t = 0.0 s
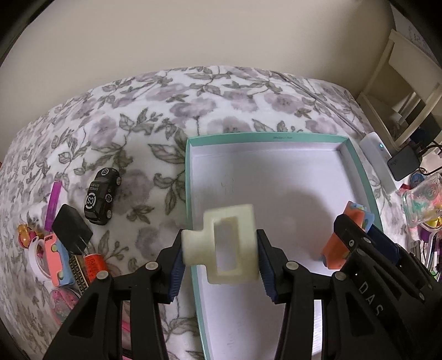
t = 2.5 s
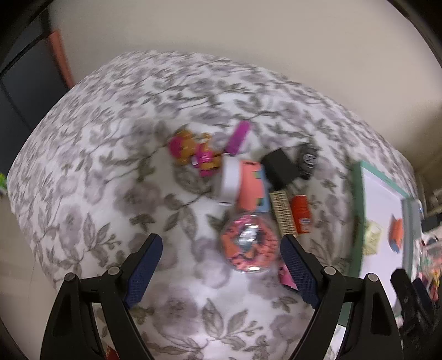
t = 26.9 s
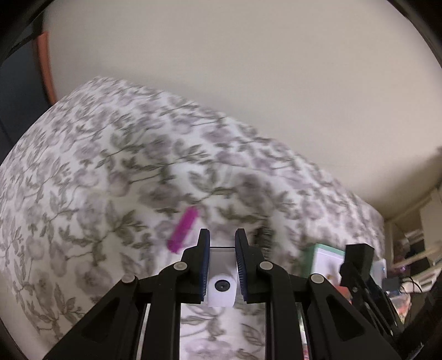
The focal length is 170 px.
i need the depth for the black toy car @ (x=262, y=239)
about 10.2 inches

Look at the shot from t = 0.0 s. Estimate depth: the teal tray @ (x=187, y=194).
about 6.0 inches

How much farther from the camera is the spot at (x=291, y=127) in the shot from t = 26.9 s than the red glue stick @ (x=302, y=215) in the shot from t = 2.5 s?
7.6 inches

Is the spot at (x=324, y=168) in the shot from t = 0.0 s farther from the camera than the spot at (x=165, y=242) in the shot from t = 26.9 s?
no

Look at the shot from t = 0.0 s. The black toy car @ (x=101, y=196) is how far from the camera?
about 6.1 inches

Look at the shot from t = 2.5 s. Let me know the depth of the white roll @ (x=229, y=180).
about 7.2 inches

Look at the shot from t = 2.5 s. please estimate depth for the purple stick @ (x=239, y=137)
about 10.0 inches

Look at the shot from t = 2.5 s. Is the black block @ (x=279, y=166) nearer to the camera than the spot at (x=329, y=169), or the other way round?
the black block @ (x=279, y=166)

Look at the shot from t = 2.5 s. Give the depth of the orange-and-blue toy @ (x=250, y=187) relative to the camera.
about 8.0 inches

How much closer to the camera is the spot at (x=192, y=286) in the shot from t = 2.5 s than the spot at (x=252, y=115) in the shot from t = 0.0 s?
2.3 inches

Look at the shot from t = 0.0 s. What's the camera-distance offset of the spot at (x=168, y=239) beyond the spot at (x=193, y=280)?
about 1.5 inches

